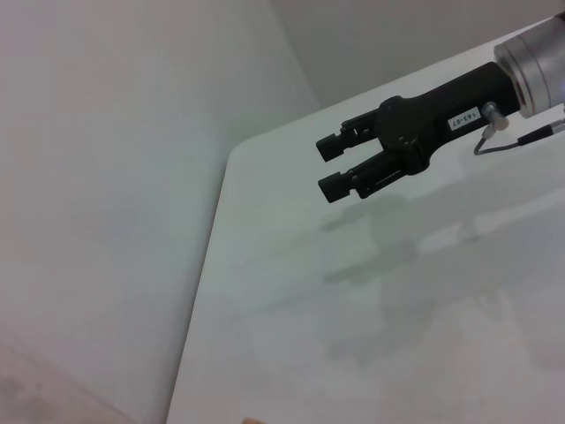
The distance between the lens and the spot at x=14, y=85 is 306 millimetres.
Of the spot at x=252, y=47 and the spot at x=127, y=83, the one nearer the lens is the spot at x=127, y=83.
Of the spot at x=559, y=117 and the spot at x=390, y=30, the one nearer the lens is the spot at x=559, y=117.
